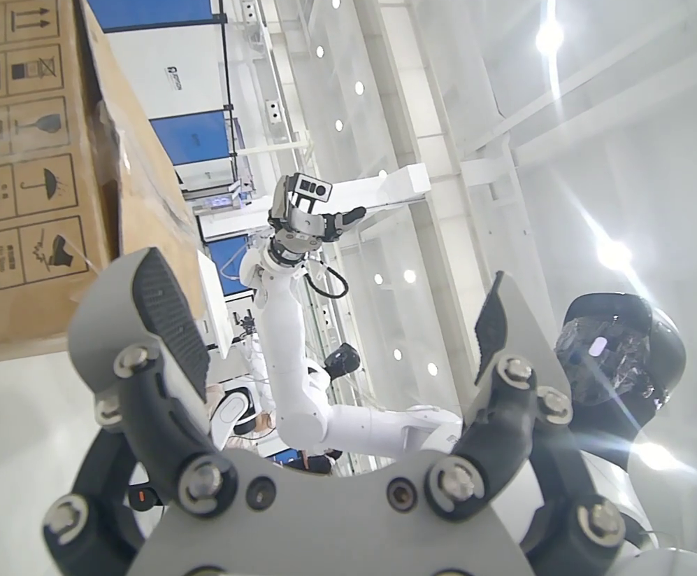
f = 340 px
Relative to the camera, the surface at column 256, row 423 sits at a depth of 217 cm.
Along the camera's viewing axis, the surface at column 210, row 142 is 428 cm out.
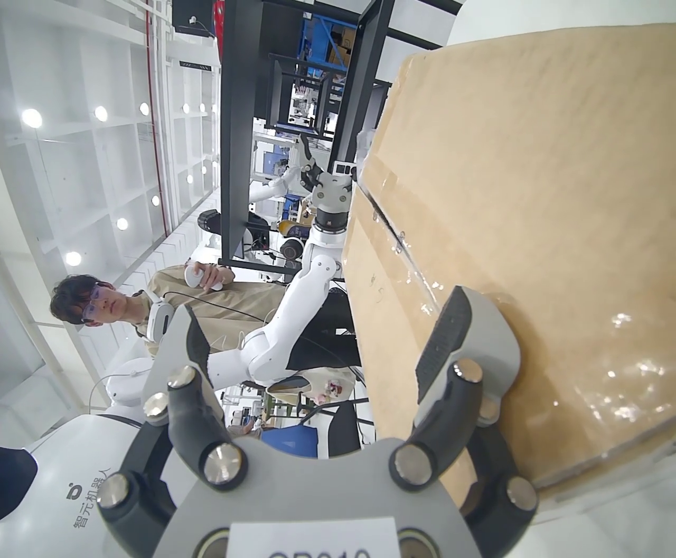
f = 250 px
Relative to the camera, the surface at column 454, row 124 sits at a depth of 14 cm.
Along the camera's viewing axis, the surface at column 114, row 426 is 41 cm out.
